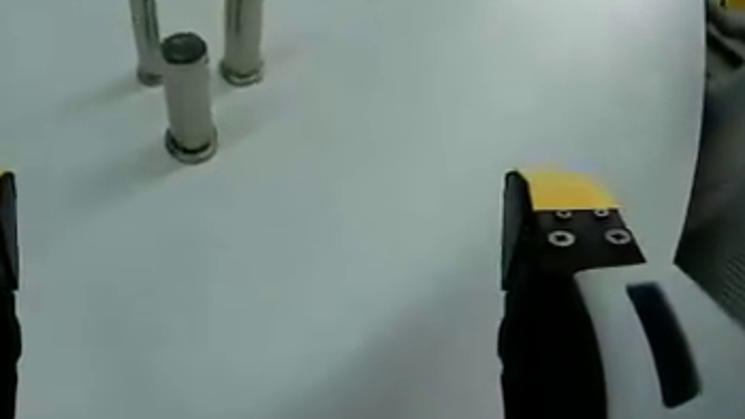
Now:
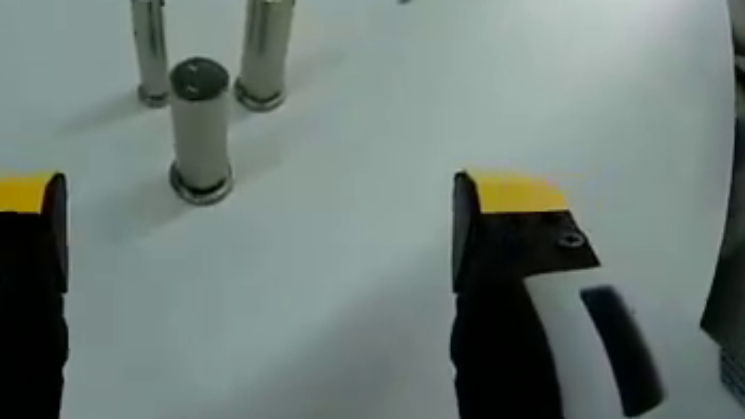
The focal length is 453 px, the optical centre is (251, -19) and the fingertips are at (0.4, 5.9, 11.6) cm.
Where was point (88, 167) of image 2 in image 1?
[88, 140]
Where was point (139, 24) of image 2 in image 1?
[136, 12]
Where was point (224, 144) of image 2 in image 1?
[209, 112]
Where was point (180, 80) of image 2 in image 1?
[168, 50]
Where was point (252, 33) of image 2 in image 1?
[230, 18]
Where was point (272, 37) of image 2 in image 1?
[246, 20]
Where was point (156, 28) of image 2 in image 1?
[150, 16]
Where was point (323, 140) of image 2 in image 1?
[296, 110]
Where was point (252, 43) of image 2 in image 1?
[231, 27]
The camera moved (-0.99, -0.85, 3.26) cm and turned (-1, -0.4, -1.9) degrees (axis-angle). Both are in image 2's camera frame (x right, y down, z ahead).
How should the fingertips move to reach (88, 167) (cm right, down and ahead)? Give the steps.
In image 1: (88, 140)
Lens distortion: too large to triangulate
Depth ≈ 17.3 cm
Right of the camera ≈ -7.0 cm
Down from the camera ≈ 8.0 cm
Offset = (right, down, depth) − fingertips = (-7.0, 8.0, 17.3) − (0.4, 5.9, 11.6) = (-7.4, 2.1, 5.7) cm
Between the fingers? no
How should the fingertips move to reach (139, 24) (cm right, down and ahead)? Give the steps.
In image 1: (136, 12)
Lens distortion: small
Without the rotation = (136, 12) rotated by (1, 0.4, 1.9) degrees = (139, 0)
Shift in y = 0 − 24 = -24 px
Pixels from centre = 0 − (-19) = 19 px
Depth = (focal length × move down − pixels from centre × move ahead) ÷ shift = (453 × (-0.85) − 19 × 3.26) ÷ (-24) = (-385.05 − 61.94) ÷ (-24) = -446.99 ÷ (-24) = 18.6 cm
Right of the camera = (x − centre x) × depth ÷ focal length = (139 − 251) × 18.6 ÷ 453 = -4.6 cm
Down from the camera = (y − centre y) × depth ÷ focal length = (24 − (-19)) × 18.6 ÷ 453 = 1.8 cm
Offset = (right, down, depth) − fingertips = (-4.6, 1.8, 18.6) − (0.4, 5.9, 11.6) = (-5.0, -4.1, 7.0) cm
Between the fingers? no
